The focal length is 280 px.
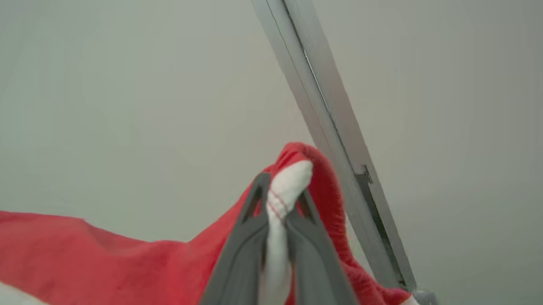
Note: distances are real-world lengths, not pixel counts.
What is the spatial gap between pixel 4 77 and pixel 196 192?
18.37 inches

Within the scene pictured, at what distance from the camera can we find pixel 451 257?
1.449 feet

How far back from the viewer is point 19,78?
573mm

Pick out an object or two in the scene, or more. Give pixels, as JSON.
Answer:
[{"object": "garment", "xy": [90, 272]}]

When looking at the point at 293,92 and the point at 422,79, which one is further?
the point at 293,92

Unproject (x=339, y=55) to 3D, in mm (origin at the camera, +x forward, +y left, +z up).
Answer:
(389, -93, 133)

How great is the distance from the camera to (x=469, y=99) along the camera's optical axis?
1.177 feet

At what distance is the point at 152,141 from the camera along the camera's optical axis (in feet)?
1.742

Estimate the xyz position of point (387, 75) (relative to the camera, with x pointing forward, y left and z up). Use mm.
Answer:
(379, -156, 105)

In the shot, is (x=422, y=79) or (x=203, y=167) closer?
(x=422, y=79)

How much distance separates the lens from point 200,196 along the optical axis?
543mm

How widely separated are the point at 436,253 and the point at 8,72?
34.57 inches

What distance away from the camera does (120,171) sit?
0.582 metres

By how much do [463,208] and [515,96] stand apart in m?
0.171

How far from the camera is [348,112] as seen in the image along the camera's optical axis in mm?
411

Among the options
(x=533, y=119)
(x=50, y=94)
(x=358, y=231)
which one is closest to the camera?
(x=533, y=119)

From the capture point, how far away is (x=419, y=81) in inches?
14.56

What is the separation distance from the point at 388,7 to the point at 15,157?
2.748ft
